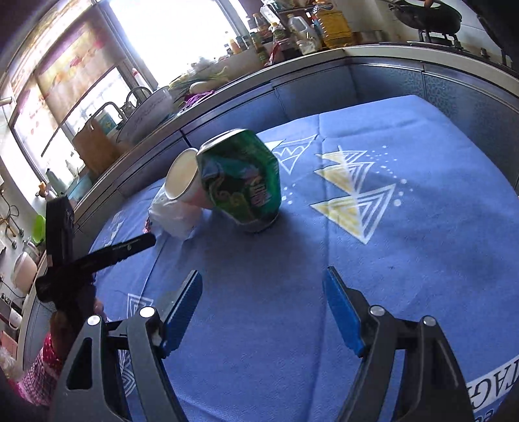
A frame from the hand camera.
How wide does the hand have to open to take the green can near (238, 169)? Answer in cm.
Around 8.2 centimeters
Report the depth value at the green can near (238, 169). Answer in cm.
Around 18.8 centimeters
